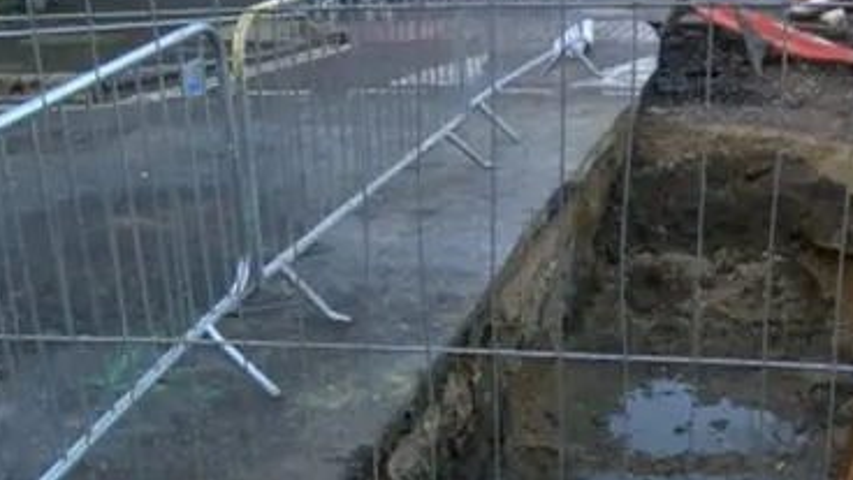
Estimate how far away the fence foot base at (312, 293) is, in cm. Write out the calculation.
Edge pixels: (281, 267), (347, 323)
True size ≈ 31.9 cm
Size in the image = √((347 - 281)² + (323 - 267)²) = 87 px
Focal length ≈ 1280 px
Distance from the camera = focal length × true size / size in the image = 1280 × 31.9 / 87 = 469.3 cm
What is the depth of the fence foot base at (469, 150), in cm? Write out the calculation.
Edge pixels: (446, 133), (493, 168)
True size ≈ 30.1 cm
Size in the image = √((493 - 446)² + (168 - 133)²) = 59 px
Distance from the camera = focal length × true size / size in the image = 1280 × 30.1 / 59 = 653.0 cm
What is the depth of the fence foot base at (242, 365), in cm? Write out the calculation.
Edge pixels: (204, 326), (279, 396)
True size ≈ 33.8 cm
Size in the image = √((279 - 204)² + (396 - 326)²) = 103 px
Distance from the camera = focal length × true size / size in the image = 1280 × 33.8 / 103 = 420.0 cm
